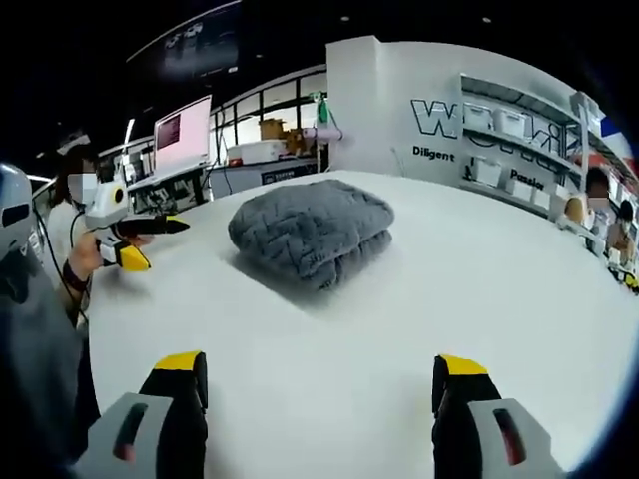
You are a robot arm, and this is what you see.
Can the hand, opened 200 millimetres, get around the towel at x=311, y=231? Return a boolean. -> true
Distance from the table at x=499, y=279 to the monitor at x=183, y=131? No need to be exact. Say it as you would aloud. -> nine hundred thirty-seven millimetres
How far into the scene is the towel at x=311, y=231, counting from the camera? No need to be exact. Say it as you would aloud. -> one hundred ninety-three millimetres
